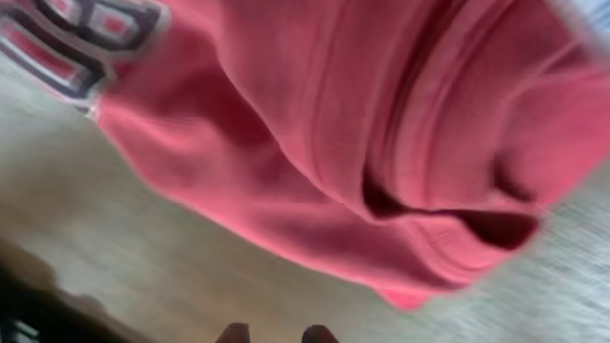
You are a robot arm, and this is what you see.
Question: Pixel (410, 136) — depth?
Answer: 11.4 cm

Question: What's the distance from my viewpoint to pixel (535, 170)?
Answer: 12.2 cm

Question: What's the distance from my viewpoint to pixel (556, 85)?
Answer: 10.8 cm

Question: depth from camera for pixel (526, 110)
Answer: 11.3 cm

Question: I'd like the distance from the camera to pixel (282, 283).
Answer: 20.9 cm

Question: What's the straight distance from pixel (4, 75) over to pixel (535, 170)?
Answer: 23.1 cm

